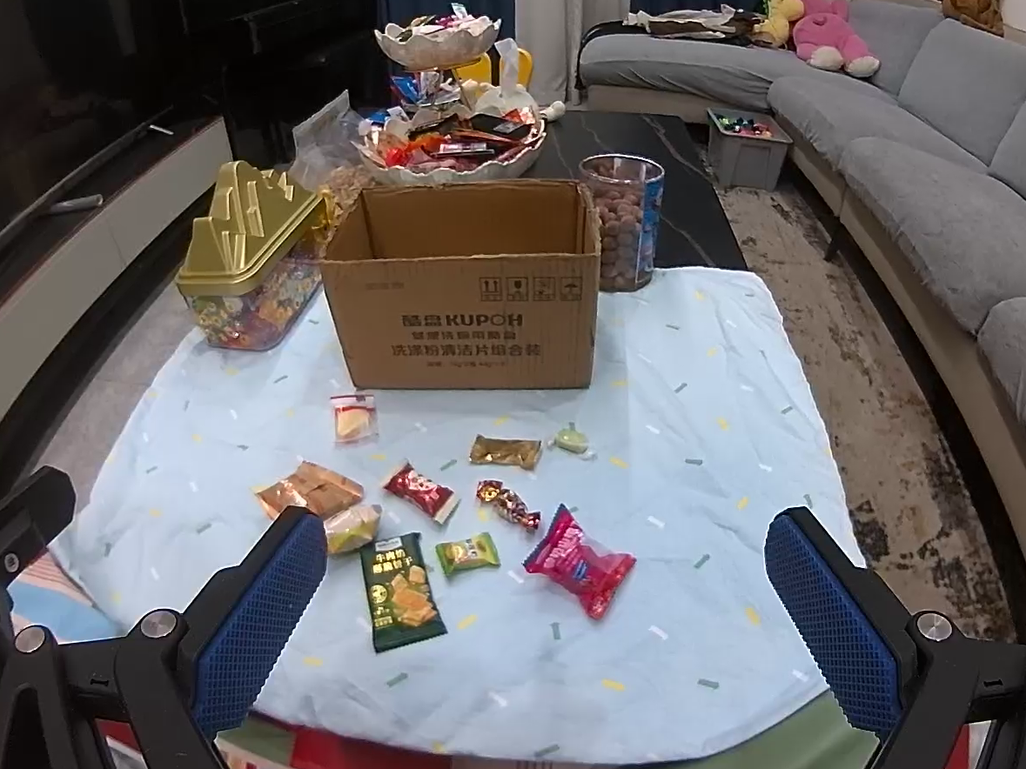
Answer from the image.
**Question:** I need the pink bag at pixel (580, 562) at the dark green cracker pack. Do I move it left or right in the picture?
**Answer:** Left

**Question:** To reach the red packet at pixel (419, 492), does the pink bag at pixel (580, 562) need to go left or right, judging by the image?
**Answer:** Left

**Question:** Does the gold packet at pixel (506, 451) need to move down or up in the image so that it reaches the dark green cracker pack?
**Answer:** Down

**Question:** Is the gripper opening of 10 cm too narrow to fit around the open cardboard box at pixel (466, 292)? Return a boolean.
**Answer:** True

